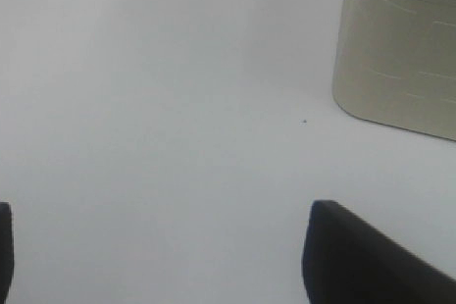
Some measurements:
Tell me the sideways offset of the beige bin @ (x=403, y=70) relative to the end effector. 20.5 cm right
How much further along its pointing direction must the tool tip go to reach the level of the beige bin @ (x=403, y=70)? About 28.1 cm
